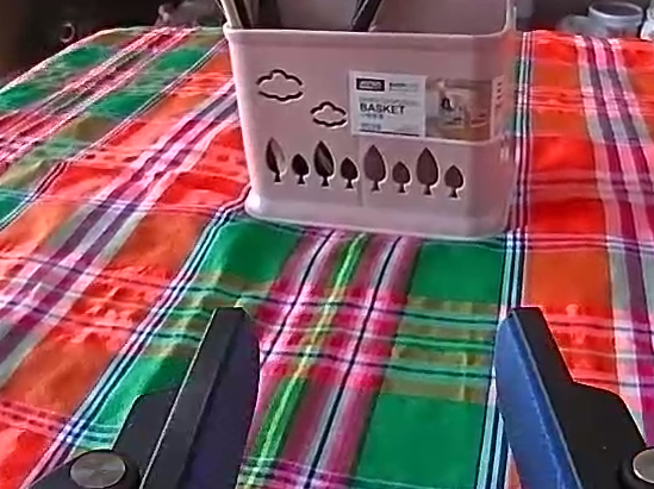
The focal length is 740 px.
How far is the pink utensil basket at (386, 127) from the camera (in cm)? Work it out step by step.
True span ≈ 14.3 cm
Edge pixels: (235, 84), (511, 92)
Apparent span = √((511 - 235)² + (92 - 84)²) = 276 px
Depth = focal length · true span / apparent span = 740 · 14.3 / 276 = 38.3 cm
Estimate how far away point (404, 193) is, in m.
0.383
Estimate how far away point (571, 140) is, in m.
0.477
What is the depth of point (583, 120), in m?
0.512
